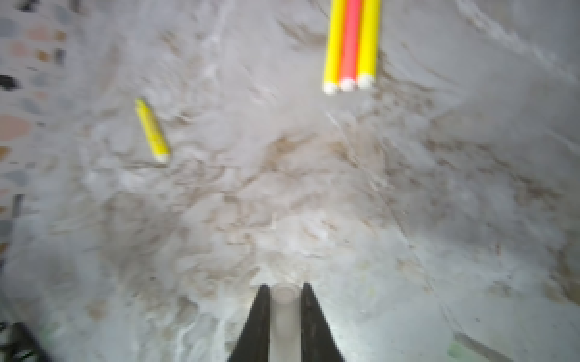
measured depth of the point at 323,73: 8 inches
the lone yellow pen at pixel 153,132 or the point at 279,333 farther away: The lone yellow pen at pixel 153,132
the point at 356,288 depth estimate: 7 inches
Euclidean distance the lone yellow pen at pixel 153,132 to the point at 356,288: 12 inches
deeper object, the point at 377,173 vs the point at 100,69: The point at 100,69
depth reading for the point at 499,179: 6 inches
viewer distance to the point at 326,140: 8 inches
